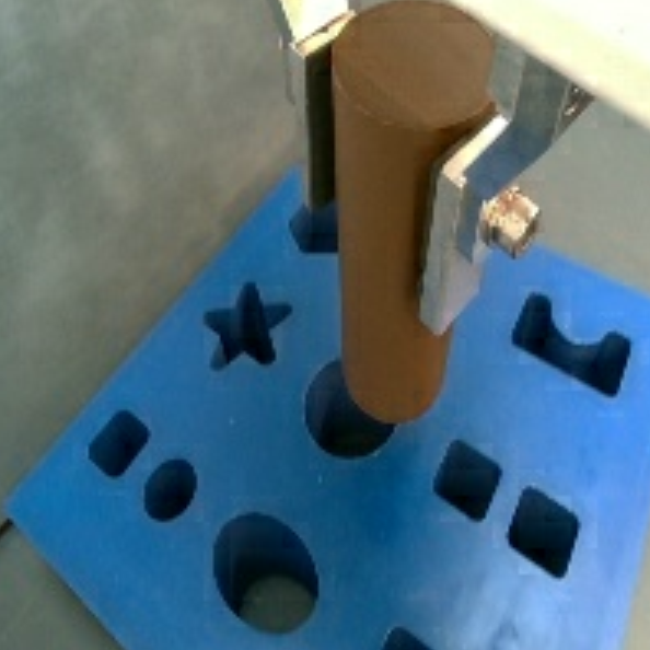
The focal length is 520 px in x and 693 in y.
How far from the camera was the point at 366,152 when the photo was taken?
0.417ft

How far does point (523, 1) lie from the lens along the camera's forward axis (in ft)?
0.23

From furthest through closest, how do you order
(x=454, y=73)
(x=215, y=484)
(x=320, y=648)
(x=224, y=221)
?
1. (x=224, y=221)
2. (x=215, y=484)
3. (x=320, y=648)
4. (x=454, y=73)

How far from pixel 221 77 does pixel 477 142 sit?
268 mm

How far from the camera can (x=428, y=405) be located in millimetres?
191

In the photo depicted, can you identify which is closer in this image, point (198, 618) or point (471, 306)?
point (198, 618)

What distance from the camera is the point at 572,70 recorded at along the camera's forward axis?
7.0 centimetres

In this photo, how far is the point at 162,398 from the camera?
24.4cm

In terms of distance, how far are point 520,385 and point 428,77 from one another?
13.8 cm

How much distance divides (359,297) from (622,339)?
0.510 ft

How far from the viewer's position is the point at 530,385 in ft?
0.75

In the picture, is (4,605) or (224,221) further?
(224,221)

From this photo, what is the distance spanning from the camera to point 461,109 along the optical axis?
4.74 inches

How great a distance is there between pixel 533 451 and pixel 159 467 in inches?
6.33

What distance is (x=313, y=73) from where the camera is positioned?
138mm

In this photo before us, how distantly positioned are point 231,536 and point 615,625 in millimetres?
148

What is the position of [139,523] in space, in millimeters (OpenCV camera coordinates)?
(-76, 61, 212)

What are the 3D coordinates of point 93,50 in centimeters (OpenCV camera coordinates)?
(-13.4, -11.9, 30.5)

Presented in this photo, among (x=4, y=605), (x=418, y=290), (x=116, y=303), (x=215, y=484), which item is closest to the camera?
(x=418, y=290)

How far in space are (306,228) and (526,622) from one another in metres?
0.20

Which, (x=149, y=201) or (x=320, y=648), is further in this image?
(x=149, y=201)

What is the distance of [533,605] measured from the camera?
180mm

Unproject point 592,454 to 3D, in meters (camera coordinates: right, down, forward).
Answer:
(0.112, 0.041, 0.208)
